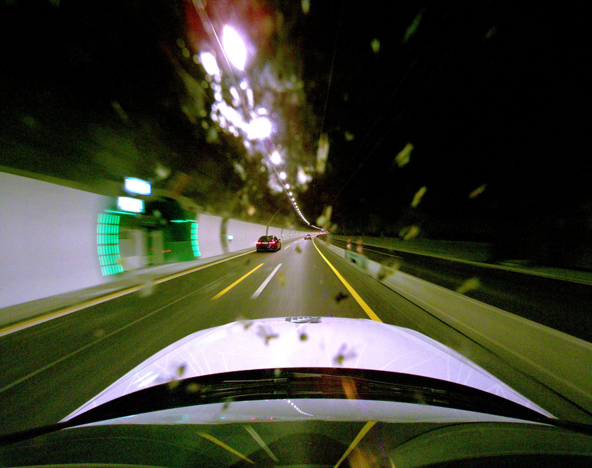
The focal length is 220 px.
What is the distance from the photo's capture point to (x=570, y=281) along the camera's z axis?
6554mm

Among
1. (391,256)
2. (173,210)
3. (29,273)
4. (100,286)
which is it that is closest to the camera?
(29,273)

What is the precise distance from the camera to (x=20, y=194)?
17.5 feet

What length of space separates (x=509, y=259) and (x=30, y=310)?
15.5 meters

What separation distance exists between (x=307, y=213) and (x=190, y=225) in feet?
191

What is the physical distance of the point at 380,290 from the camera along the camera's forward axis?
19.3 ft

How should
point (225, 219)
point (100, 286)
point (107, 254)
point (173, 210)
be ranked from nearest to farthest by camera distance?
1. point (100, 286)
2. point (107, 254)
3. point (173, 210)
4. point (225, 219)

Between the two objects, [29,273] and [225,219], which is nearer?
[29,273]

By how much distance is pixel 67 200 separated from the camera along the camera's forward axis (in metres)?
6.42

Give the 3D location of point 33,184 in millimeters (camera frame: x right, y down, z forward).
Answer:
(-6690, -1177, 5550)

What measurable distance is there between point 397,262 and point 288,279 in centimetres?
666

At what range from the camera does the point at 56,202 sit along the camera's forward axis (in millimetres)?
6145

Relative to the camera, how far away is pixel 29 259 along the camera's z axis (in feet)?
18.4

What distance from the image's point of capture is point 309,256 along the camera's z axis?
50.9 ft

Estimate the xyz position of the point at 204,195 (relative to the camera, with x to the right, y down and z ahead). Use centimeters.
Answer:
(-600, -230, 1382)

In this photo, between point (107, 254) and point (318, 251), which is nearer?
point (107, 254)

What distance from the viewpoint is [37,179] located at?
5.62 m

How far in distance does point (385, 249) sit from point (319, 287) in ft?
51.1

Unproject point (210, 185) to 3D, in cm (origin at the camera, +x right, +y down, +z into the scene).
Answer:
(-555, -290, 1378)

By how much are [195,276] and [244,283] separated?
2497 mm

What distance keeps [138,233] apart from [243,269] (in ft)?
18.8

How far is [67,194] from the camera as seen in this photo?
635cm

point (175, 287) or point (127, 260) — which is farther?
point (127, 260)
